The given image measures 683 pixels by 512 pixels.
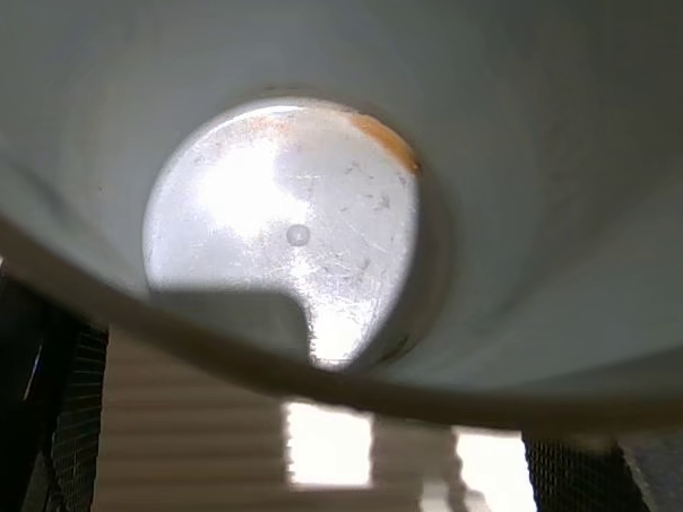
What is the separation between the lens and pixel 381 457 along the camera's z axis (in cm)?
16.2

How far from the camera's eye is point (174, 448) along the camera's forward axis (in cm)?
16.0

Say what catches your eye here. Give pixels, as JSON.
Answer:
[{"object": "cup", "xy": [536, 31]}]

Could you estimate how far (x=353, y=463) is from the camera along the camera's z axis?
161mm

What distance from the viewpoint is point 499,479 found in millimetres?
163

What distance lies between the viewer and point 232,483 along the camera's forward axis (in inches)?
6.19
